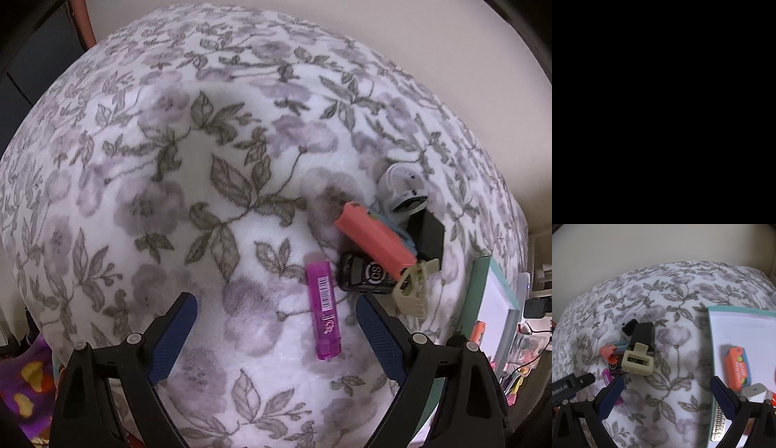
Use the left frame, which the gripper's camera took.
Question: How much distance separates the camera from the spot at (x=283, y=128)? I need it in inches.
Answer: 7.5

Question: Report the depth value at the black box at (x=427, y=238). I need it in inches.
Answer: 6.2

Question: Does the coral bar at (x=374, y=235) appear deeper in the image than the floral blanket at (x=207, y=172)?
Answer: nope

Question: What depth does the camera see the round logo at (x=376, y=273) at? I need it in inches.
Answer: 5.8

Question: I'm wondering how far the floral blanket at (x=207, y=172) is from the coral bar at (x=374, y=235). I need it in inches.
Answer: 5.7

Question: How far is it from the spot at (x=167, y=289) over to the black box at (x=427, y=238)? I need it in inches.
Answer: 8.9

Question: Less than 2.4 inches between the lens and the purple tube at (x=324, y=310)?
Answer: nope

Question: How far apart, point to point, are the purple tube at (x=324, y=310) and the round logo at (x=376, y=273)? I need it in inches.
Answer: 1.9

